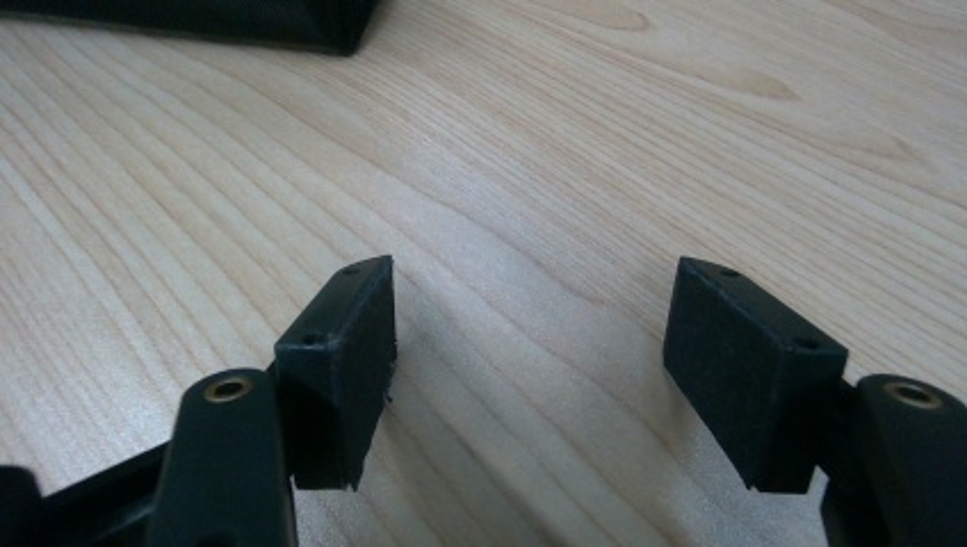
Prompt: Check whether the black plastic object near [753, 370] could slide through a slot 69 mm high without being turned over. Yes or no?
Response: yes

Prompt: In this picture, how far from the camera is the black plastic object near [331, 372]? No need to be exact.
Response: Roughly 72 mm from the viewpoint.

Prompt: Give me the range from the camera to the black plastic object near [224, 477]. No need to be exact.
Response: 57 mm from the camera.

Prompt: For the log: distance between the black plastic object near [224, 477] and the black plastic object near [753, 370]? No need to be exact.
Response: Estimated: 75 mm.

